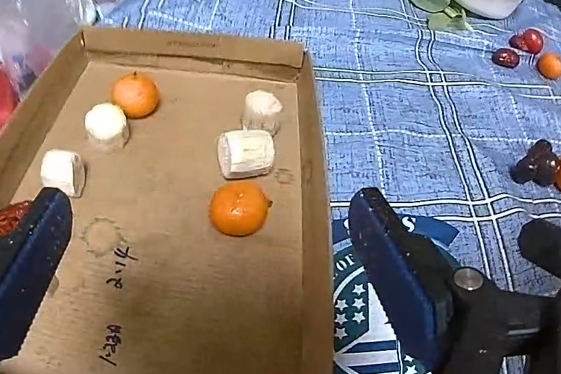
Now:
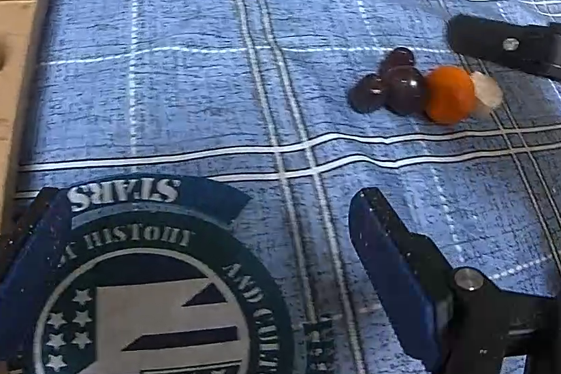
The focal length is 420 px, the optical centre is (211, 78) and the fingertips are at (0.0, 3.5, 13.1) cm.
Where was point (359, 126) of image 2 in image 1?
[518, 191]
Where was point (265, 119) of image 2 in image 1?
[462, 183]
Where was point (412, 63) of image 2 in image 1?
[550, 150]
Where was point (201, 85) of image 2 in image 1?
[420, 158]
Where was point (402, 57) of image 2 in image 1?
[543, 146]
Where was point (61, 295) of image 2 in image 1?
[345, 288]
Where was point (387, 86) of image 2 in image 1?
[536, 164]
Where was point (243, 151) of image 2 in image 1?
[451, 202]
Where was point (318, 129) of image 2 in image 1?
[495, 190]
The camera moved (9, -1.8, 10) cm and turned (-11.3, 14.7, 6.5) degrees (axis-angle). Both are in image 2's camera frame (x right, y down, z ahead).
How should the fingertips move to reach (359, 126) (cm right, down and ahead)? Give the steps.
In image 1: (518, 191)
Lens distortion: too large to triangulate
Depth by eye ≈ 21.4 cm
Right of the camera ≈ 8.0 cm
Down from the camera ≈ 2.5 cm
From the fingertips = (right, down, depth) - fingertips = (8.0, 2.5, 21.4) - (0.0, 3.5, 13.1) = (8.0, -1.0, 8.3) cm
Between the fingers? no
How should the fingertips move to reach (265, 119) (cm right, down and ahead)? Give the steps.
In image 1: (462, 183)
Lens distortion: too large to triangulate
Depth by eye ≈ 21.5 cm
Right of the camera = (x - centre x) * depth / focal length = (265 - 211) * 21.5 / 420 = 2.8 cm
Down from the camera = (y - centre y) * depth / focal length = (119 - 78) * 21.5 / 420 = 2.1 cm
From the fingertips = (right, down, depth) - fingertips = (2.8, 2.1, 21.5) - (0.0, 3.5, 13.1) = (2.8, -1.4, 8.4) cm
Between the fingers? no
